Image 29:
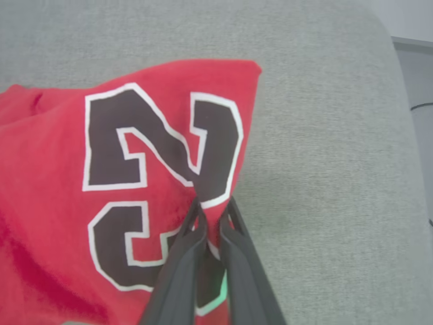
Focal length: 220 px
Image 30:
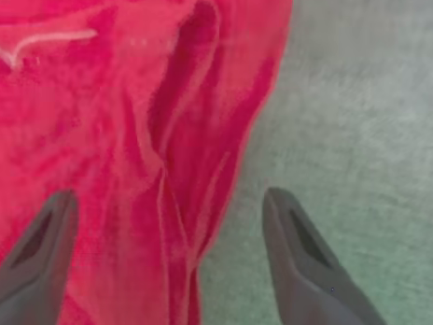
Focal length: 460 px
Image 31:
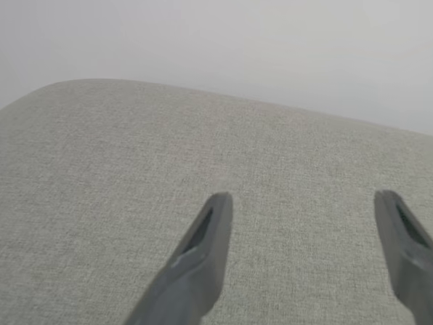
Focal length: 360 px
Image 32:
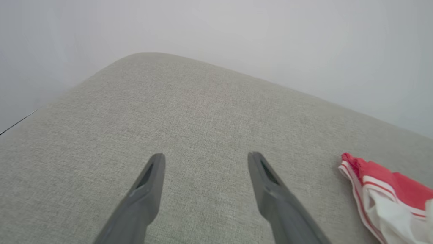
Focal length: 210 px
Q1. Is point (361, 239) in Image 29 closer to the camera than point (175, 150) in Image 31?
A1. yes

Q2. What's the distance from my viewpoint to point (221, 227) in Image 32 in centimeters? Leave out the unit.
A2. 16.2

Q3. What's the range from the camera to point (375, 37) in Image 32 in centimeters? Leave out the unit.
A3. 46.8

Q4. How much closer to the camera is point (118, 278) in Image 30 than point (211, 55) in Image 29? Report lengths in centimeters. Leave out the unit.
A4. 12.1

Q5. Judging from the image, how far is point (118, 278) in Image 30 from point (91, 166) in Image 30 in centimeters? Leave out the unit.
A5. 3.0

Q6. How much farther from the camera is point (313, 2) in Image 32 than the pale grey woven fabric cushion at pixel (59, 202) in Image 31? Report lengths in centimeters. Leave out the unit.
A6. 16.9

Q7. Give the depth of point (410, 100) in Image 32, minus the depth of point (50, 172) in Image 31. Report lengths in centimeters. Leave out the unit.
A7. 22.7

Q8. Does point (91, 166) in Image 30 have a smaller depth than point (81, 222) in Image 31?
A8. yes

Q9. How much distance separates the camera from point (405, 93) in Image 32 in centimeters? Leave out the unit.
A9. 52.5

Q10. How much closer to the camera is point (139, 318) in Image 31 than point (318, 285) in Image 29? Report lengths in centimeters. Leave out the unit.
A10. 12.7

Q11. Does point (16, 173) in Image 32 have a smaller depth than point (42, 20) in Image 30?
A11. no

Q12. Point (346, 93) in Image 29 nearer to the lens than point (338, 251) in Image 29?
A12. no

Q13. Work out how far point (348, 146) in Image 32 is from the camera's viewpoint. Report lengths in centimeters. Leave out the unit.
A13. 27.7

